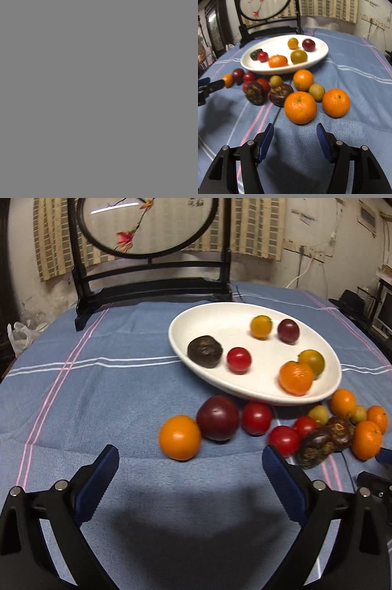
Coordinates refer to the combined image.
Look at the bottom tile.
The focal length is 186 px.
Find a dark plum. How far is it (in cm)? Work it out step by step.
Location: (217, 418)
Opposite edges: (208, 439), (228, 398)
Size in pixels = sqrt((228 - 208)^2 + (439 - 398)^2) = 46 px
Physical size: about 3.9 cm
Depth = focal length * physical size / size in pixels = 186 * 3.9 / 46 = 15.8 cm
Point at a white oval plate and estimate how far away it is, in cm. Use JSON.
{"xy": [189, 325], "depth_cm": 28.2}
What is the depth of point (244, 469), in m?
0.15
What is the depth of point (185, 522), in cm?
11.9
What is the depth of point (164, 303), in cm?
39.8
